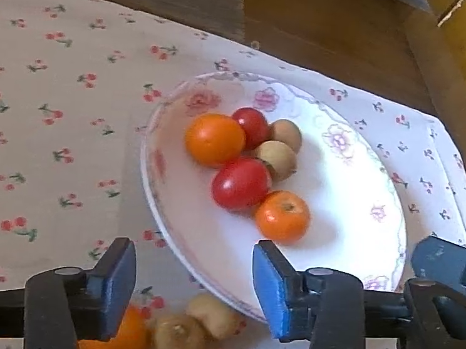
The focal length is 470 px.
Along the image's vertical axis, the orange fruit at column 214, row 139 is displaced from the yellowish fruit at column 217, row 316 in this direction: up.
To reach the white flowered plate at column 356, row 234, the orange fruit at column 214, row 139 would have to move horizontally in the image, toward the right.
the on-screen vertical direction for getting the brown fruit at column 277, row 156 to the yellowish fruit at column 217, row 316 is down
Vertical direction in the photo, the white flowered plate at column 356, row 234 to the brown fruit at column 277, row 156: up.
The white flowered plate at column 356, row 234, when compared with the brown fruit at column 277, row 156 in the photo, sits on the right.
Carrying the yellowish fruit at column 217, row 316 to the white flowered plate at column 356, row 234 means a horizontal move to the right in the frame.
